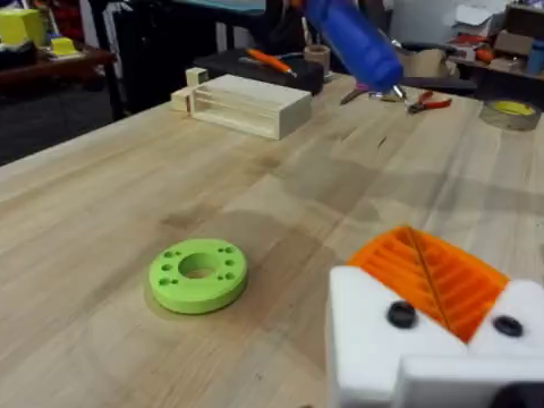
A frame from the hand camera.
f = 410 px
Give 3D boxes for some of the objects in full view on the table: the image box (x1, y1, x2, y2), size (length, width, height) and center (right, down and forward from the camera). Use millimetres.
green round disc: [148, 239, 247, 314], [83, 81, 21], [-67, 70, 394] mm

